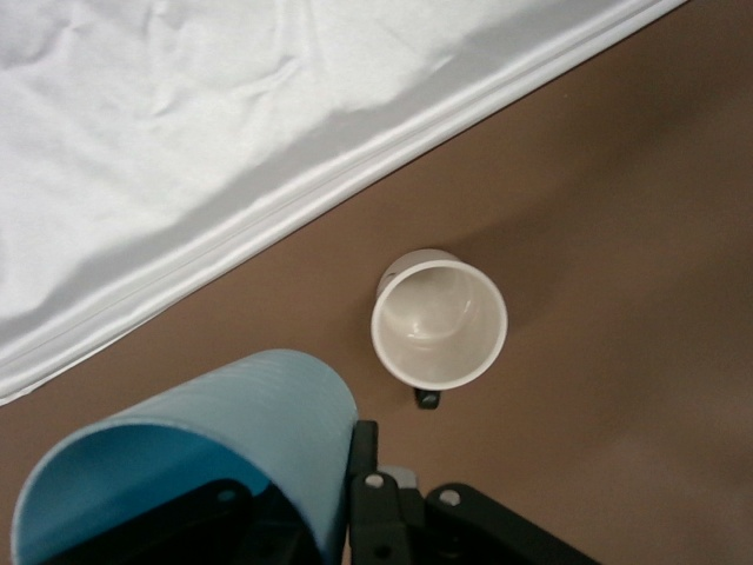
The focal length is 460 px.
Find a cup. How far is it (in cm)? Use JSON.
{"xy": [440, 312], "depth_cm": 40.4}
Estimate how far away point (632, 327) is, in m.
0.412
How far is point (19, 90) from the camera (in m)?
0.358
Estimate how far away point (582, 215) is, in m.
0.388
